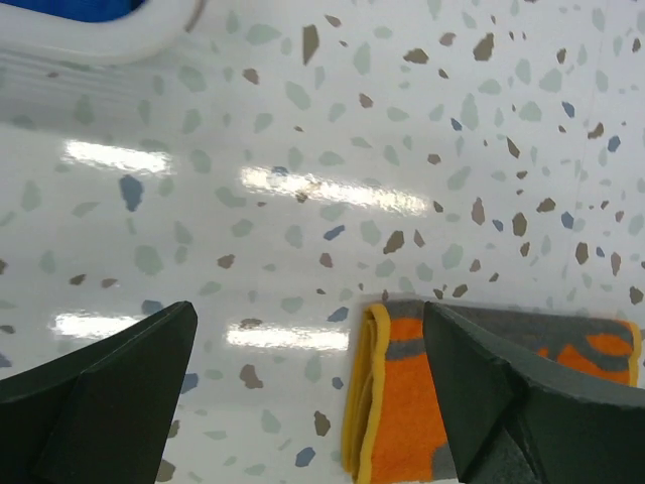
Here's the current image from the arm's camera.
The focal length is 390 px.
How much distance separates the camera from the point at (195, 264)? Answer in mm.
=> 247 millimetres
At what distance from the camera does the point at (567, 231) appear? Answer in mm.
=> 328 millimetres
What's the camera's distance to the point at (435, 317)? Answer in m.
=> 0.132 metres
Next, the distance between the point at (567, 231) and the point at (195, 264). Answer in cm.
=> 29.8 centimetres
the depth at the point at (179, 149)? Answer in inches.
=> 9.5 inches
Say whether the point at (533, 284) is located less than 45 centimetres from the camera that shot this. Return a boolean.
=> true
